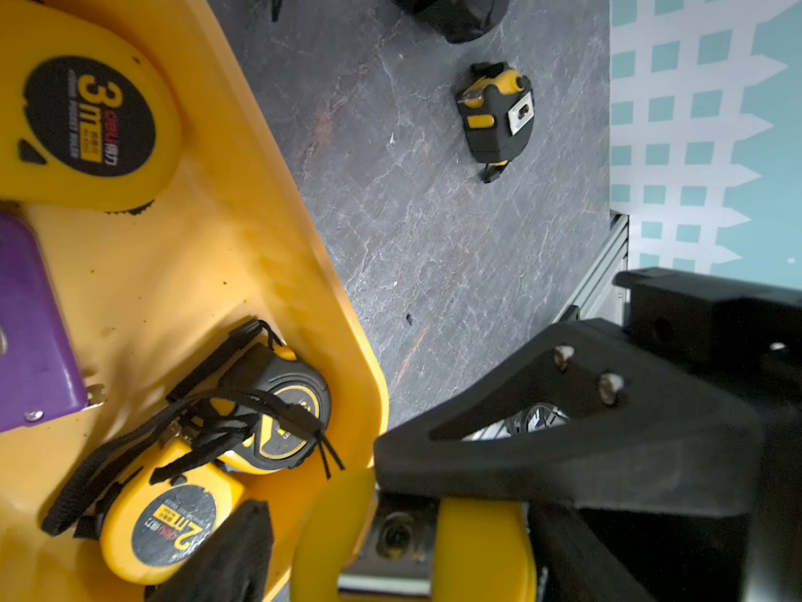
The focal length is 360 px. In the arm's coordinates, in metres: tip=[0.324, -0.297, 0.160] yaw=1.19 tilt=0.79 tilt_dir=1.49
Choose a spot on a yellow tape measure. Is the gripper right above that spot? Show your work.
Yellow tape measure: at (476, 569)
Where the gripper would land: (390, 523)
Gap right in the image ~ -0.002 m
Gap up in the image ~ 0.008 m (measured in the arm's xy plane; from this camera angle, the point appears below the landing spot)
Image right, in the arm's axes = (cos(yaw), sin(yaw)) = (cos(1.19), sin(1.19)) = (0.372, 0.928)
Image up, in the arm's axes = (-sin(yaw), cos(yaw)) = (-0.928, 0.372)
Move = gap right * image right + gap up * image up = -0.002 * (0.372, 0.928) + 0.008 * (-0.928, 0.372) = (-0.008, 0.001) m
New position = tip + move = (0.324, -0.297) + (-0.008, 0.001) = (0.316, -0.296) m
Length of the move = sqrt((-0.008)**2 + 0.001**2) = 0.008 m
Lined up (within 0.02 m)? 0.008 < 0.02, so yes
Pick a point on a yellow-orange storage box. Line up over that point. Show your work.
Yellow-orange storage box: at (318, 294)
Where the gripper would land: (390, 523)
Gap right in the image ~ 0.043 m (measured in the arm's xy plane; from this camera angle, the point appears left of the landing spot)
Gap up in the image ~ 0.038 m
Image right, in the arm's axes = (cos(yaw), sin(yaw)) = (cos(1.19), sin(1.19)) = (0.372, 0.928)
Image up, in the arm's axes = (-sin(yaw), cos(yaw)) = (-0.928, 0.372)
Move = gap right * image right + gap up * image up = 0.043 * (0.372, 0.928) + 0.038 * (-0.928, 0.372) = (-0.019, 0.054) m
New position = tip + move = (0.324, -0.297) + (-0.019, 0.054) = (0.305, -0.243) m
Length of the move = sqrt((-0.019)**2 + 0.054**2) = 0.057 m
Already lined up (within 0.02 m)? 0.057 >= 0.02, so no
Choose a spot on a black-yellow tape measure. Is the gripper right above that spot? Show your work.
Black-yellow tape measure: at (495, 119)
Where the gripper would land: (390, 523)
Gap right in the image ~ 0.211 m
Gap up in the image ~ 0.138 m
Image right, in the arm's axes = (cos(yaw), sin(yaw)) = (cos(1.19), sin(1.19)) = (0.372, 0.928)
Image up, in the arm's axes = (-sin(yaw), cos(yaw)) = (-0.928, 0.372)
Move = gap right * image right + gap up * image up = 0.211 * (0.372, 0.928) + 0.138 * (-0.928, 0.372) = (-0.050, 0.247) m
New position = tip + move = (0.324, -0.297) + (-0.050, 0.247) = (0.274, -0.050) m
Length of the move = sqrt((-0.050)**2 + 0.247**2) = 0.252 m
Lined up (within 0.02 m)? 0.252 >= 0.02, so no
